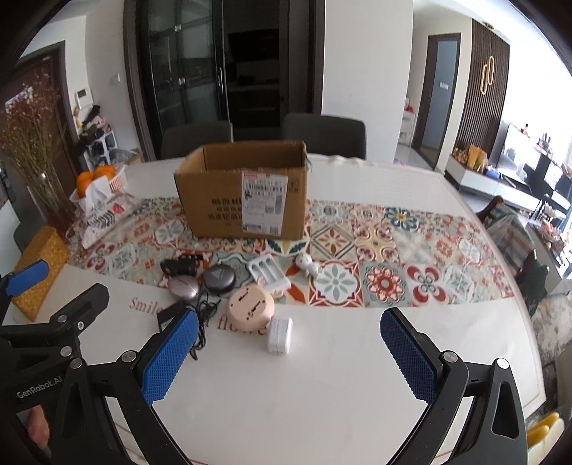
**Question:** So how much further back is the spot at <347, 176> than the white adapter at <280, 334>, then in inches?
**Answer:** 15 in

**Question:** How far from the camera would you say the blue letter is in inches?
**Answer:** Blue letter not visible

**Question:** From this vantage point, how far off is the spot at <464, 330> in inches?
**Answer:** 11 in

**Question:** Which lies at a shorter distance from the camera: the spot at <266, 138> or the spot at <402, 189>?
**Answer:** The spot at <402, 189>

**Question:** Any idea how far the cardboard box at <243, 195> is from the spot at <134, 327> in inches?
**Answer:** 12 in

